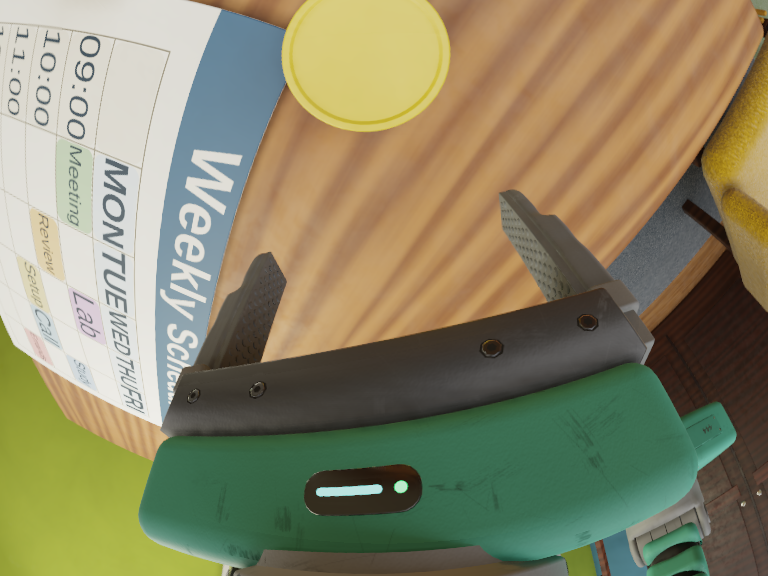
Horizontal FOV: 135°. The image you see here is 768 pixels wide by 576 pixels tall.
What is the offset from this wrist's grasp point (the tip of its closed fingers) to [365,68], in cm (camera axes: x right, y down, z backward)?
(-1.2, -11.1, -1.7)

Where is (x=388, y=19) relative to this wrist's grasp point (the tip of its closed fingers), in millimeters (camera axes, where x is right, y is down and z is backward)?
(2, -137, 3)

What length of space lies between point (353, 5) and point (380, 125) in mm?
82

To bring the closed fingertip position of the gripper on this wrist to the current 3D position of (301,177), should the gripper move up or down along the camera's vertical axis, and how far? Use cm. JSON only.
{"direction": "up", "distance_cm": 8.5}

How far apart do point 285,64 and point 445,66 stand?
0.099 metres

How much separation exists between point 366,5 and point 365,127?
3.21 inches

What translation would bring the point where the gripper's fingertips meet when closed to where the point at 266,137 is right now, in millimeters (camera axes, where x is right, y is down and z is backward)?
(-112, -119, -121)

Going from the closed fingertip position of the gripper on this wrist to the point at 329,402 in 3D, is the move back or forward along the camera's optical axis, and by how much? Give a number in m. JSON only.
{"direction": "back", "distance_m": 0.092}

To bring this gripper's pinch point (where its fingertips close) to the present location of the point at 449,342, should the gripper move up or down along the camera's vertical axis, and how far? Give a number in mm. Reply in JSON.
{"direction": "down", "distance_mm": 34}

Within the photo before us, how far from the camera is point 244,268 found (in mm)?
365

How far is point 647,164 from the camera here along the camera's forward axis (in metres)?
0.283

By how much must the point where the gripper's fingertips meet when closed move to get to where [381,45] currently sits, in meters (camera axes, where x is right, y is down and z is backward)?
(-0.002, -0.123, -0.008)

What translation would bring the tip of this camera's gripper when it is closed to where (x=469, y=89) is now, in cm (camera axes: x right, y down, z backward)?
(7.7, -15.6, -9.9)

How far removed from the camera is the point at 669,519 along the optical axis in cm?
28.8

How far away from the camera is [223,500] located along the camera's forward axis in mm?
45

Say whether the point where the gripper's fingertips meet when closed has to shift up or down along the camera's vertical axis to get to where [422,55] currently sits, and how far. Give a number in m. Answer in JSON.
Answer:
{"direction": "up", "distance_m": 0.119}

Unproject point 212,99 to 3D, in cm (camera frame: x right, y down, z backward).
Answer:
(-15.6, -17.2, -23.3)

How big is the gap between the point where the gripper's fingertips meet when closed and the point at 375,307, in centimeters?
26.3

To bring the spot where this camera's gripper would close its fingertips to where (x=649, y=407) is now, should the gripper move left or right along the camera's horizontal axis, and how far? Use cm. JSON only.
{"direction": "right", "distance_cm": 4.2}

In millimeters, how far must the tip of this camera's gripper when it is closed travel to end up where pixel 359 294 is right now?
249
